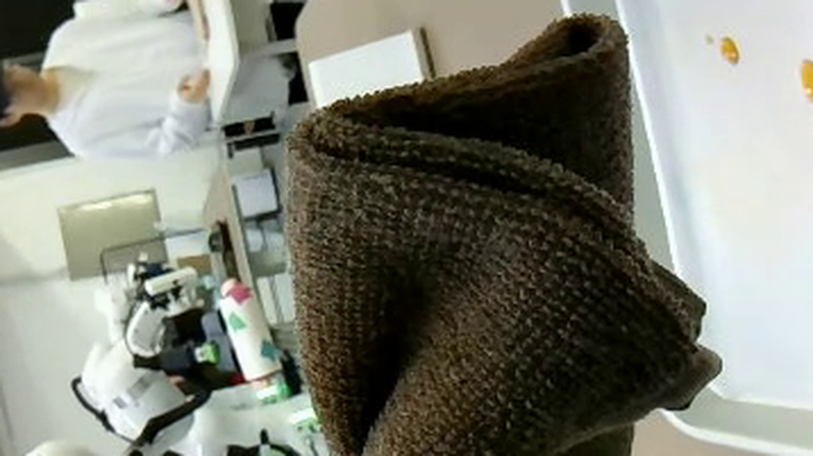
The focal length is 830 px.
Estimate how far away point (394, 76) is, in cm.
72.3
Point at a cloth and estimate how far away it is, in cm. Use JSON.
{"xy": [493, 330], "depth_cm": 11.1}
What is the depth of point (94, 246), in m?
5.95
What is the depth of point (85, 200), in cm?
592.7
